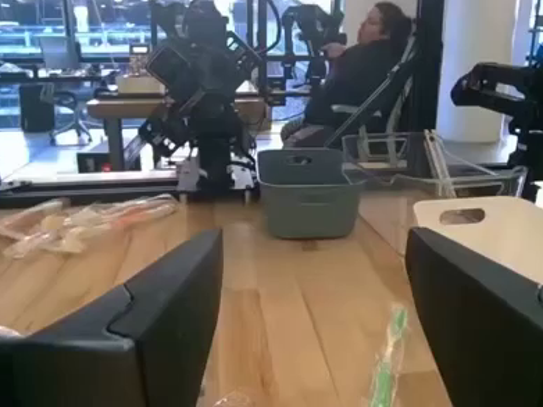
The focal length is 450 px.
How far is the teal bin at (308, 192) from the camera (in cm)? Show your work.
Real size ≈ 12.6 cm
Edge pixels: (261, 193), (358, 193)
Size in the image = 358 − 261 = 97 px
Distance from the camera = focal length × real size / size in the image = 450 × 12.6 / 97 = 58.5 cm
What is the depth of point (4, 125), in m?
4.177
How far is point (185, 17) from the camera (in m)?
0.634
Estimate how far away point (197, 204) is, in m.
0.729
